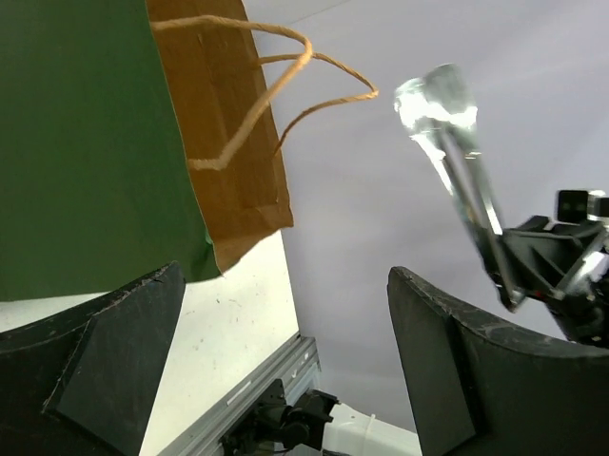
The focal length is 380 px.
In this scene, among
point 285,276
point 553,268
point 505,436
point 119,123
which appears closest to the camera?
point 505,436

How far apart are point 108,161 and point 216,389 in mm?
482

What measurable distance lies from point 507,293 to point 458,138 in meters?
0.178

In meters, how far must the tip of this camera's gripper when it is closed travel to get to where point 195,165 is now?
0.095

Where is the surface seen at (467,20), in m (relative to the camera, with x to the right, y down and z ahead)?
(0.326, -0.405, 0.707)

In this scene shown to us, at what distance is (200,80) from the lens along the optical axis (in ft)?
1.036

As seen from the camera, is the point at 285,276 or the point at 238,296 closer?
the point at 238,296

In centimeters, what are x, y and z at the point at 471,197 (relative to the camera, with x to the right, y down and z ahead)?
(17.1, -3.4, 36.6)

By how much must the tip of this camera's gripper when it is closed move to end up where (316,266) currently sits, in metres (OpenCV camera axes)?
(0.051, 0.068, 0.758)

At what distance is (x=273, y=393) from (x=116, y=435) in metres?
0.682

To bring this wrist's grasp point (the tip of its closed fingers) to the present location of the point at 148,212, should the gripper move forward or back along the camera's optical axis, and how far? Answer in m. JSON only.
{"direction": "forward", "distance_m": 0.070}

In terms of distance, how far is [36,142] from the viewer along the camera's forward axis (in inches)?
9.38

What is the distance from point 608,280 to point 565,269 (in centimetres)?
9.0

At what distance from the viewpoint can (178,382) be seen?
1.740 ft

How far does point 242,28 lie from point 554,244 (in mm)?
369

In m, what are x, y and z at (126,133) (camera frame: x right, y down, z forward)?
(-0.097, -0.056, 0.210)

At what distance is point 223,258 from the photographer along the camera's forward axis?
0.233 meters

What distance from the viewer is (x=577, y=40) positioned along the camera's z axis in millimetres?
644

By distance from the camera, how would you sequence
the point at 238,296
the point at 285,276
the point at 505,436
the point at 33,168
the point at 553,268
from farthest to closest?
the point at 285,276
the point at 238,296
the point at 553,268
the point at 33,168
the point at 505,436

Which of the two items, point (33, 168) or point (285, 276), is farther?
point (285, 276)

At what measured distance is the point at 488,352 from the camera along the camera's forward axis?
70 millimetres

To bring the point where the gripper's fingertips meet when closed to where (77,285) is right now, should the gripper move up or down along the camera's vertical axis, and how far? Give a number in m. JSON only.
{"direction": "down", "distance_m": 0.023}

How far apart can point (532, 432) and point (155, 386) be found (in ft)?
0.353

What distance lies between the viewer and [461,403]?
0.269 feet

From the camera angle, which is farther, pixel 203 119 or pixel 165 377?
pixel 165 377

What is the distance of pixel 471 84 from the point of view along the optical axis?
2.358 ft

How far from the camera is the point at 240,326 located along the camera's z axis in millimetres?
683
